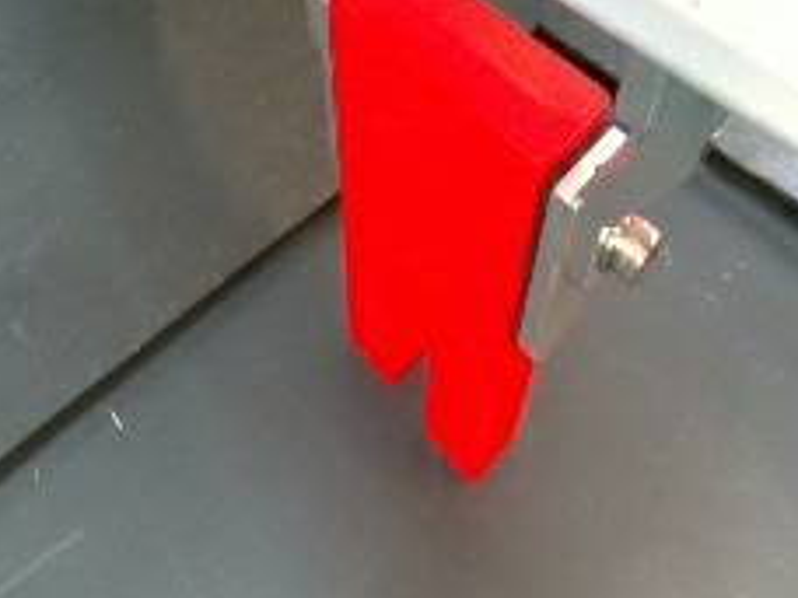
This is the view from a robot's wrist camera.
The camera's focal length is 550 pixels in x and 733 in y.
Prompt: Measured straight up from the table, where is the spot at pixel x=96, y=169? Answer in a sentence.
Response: It's 4.3 centimetres up.

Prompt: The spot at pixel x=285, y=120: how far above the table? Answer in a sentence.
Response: Its height is 3.0 centimetres.

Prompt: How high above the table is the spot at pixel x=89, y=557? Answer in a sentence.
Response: It's 0.0 centimetres up.

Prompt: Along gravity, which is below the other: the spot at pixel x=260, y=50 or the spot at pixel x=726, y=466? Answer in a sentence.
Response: It's the spot at pixel x=726, y=466.

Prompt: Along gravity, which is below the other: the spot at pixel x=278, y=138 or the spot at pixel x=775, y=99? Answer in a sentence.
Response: The spot at pixel x=278, y=138 is lower.

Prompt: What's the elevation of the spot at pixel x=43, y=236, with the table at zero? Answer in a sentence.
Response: Its height is 3.8 centimetres.

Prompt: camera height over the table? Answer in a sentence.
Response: It's 16.7 centimetres up.

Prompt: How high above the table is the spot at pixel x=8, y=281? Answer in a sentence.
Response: It's 3.4 centimetres up.

